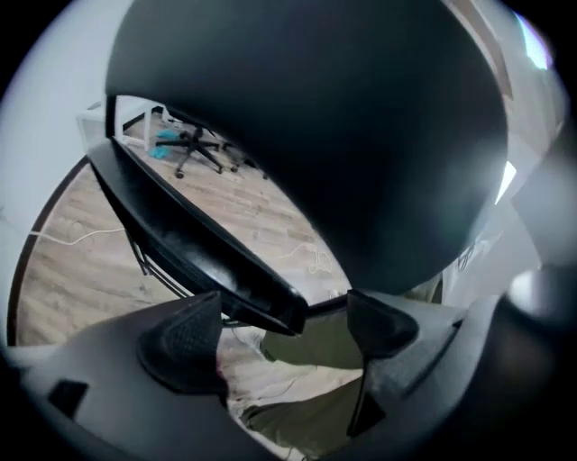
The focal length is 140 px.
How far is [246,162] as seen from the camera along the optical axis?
151.3 centimetres

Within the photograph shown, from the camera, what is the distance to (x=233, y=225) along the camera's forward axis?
1.013 metres

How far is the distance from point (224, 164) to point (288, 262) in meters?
1.186

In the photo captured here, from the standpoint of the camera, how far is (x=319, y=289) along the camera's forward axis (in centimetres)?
124.6

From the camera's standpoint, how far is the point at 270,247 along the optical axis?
114.0cm

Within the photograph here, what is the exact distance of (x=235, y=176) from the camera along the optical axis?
4.231ft

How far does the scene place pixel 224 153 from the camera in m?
1.345

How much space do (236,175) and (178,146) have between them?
2.046 feet

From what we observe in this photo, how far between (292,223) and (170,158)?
1.350m

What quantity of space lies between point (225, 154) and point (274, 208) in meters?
0.848

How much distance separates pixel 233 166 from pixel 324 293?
5.302 feet

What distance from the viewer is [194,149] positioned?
95.1cm

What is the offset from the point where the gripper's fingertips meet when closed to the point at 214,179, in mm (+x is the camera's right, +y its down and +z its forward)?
(-669, -493, 985)

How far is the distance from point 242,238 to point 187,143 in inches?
39.15

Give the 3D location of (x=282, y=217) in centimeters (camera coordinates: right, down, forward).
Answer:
(-5.3, -11.6, 143.6)

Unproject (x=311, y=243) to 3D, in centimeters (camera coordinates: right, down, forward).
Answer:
(27.2, 17.5, 152.4)

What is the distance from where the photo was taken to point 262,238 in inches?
44.65

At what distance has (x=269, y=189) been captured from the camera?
1530 millimetres

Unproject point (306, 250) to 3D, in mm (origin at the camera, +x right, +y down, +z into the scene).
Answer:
(206, 240, 1417)
